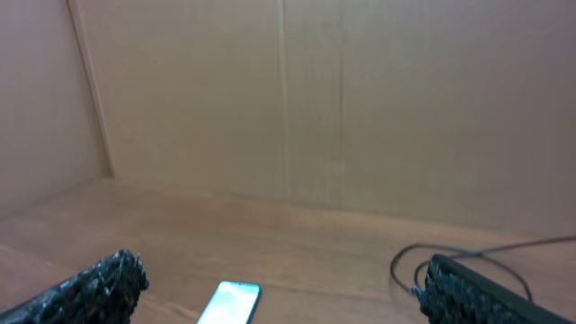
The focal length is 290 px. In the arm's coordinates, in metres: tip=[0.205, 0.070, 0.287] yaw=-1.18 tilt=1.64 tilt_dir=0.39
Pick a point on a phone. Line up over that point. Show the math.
Phone: at (229, 310)
Spot straight below the gripper: below the picture
Error right in the picture ≈ -0.110 m
Error up in the picture ≈ 0.261 m
Picture right, in the arm's axes = (cos(yaw), sin(yaw)) = (cos(-1.18), sin(-1.18)) = (0.381, -0.925)
Picture up, in the arm's axes = (-sin(yaw), cos(yaw)) = (0.925, 0.381)
Move = error right × picture right + error up × picture up = -0.110 × (0.381, -0.925) + 0.261 × (0.925, 0.381) = (0.200, 0.201) m
Goal = tip + move = (0.205, 0.070) + (0.200, 0.201) = (0.405, 0.271) m
Length of the move = √(0.200² + 0.201²) = 0.284 m
Lined up to begin with (within 0.02 m)? 0.284 ≥ 0.02, so no
